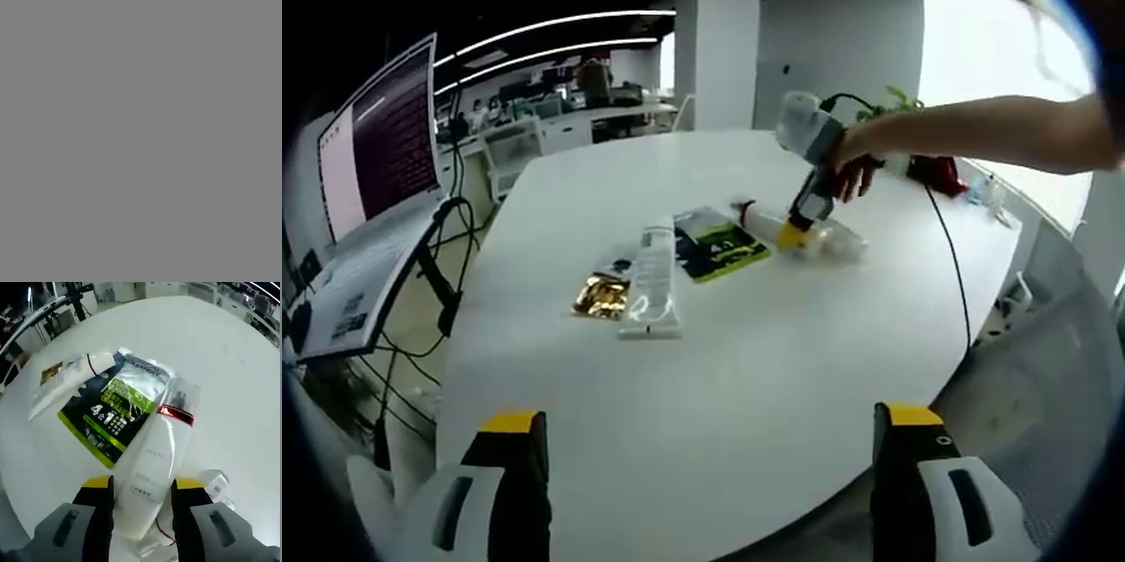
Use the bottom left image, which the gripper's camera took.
Point x=172, y=409: less than 3 in from camera?
nope
Which is nearest the camera out of the white bottle at x=149, y=468 and the white tube at x=66, y=385?
white bottle
What distance is the black-and-green pouch at x=112, y=413 from the camera at (inches)? Leave out the unit.
6.1
What is the true 3D distance from the white tube at x=66, y=385 to the white table at x=244, y=387 (inches)? Leave out the unit.
11.7
What's the distance from my viewpoint to the white table at x=244, y=387 (inches)? Leave out the unit.
6.3
Guess how far point x=141, y=467 is from the lens. In inches, please. Leave out the unit.
3.8
